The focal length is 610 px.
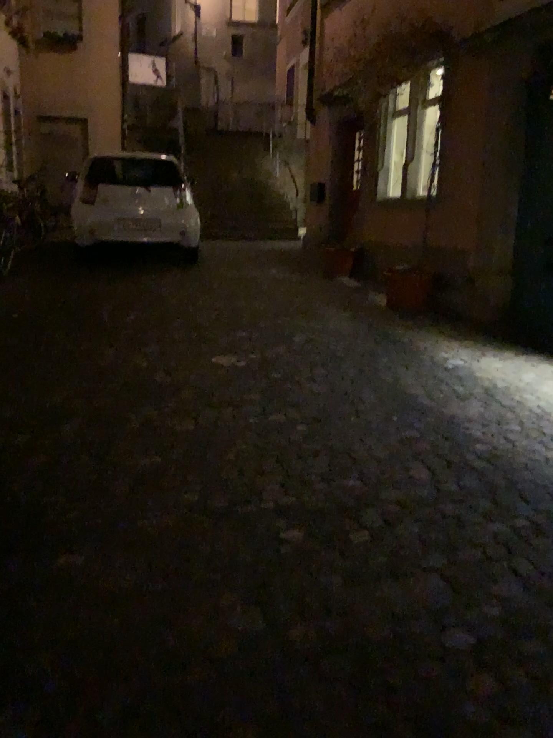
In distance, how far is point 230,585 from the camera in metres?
2.05

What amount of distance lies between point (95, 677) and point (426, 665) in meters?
0.92

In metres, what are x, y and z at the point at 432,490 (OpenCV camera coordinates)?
(0.69, 0.57, 2.67)

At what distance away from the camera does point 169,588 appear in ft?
6.69

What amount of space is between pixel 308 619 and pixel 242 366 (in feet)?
8.19

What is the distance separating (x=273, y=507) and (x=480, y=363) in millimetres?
2480

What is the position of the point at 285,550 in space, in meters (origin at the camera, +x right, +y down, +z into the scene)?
(0.04, 0.70, 2.24)

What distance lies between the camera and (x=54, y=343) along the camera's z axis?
4570 mm

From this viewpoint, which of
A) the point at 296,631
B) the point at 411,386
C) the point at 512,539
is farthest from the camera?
the point at 411,386

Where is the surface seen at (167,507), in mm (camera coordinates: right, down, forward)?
(-448, 605, 2525)

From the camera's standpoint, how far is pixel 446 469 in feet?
9.37

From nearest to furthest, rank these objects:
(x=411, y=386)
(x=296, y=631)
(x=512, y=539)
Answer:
(x=296, y=631)
(x=512, y=539)
(x=411, y=386)

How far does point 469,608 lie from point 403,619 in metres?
0.22

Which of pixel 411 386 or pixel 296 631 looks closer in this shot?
pixel 296 631

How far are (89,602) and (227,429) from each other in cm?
142

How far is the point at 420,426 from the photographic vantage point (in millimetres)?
3340

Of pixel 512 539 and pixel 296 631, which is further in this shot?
pixel 512 539

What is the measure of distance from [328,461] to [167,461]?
773 mm

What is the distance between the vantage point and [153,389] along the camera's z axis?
12.5 feet

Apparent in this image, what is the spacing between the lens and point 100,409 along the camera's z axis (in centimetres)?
348

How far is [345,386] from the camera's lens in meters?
3.92

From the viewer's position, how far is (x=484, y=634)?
1.81 metres
